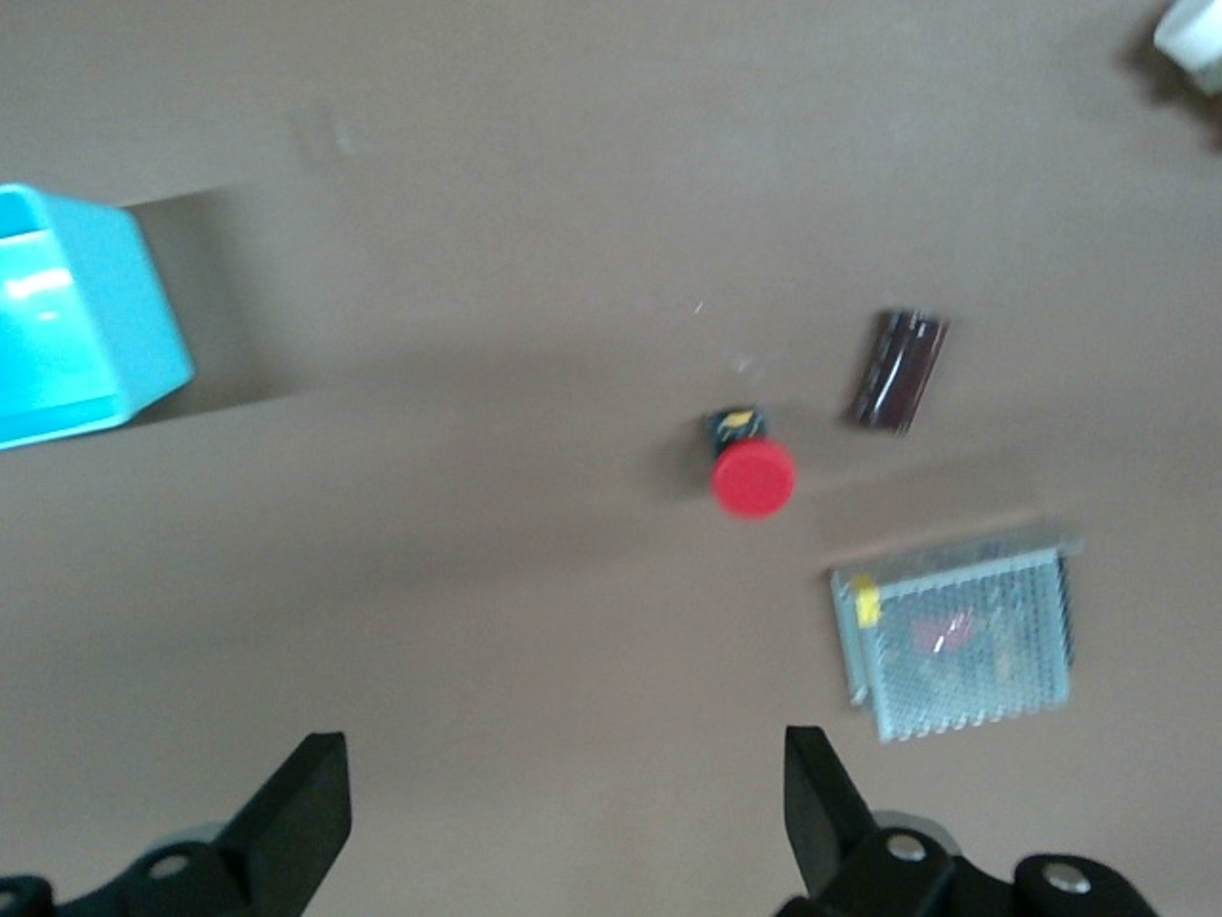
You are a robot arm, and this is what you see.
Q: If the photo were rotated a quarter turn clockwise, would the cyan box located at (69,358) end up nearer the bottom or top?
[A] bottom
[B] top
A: B
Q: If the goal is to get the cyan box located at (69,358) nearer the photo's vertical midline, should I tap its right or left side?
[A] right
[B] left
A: B
